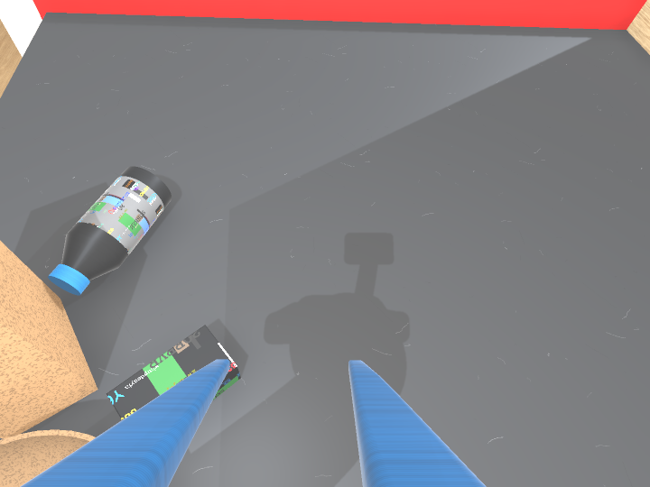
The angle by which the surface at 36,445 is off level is 75°.
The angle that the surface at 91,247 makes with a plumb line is 50°.
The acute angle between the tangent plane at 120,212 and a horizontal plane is 28°.
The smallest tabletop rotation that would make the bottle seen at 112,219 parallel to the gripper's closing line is 70°.
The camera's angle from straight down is 34°.
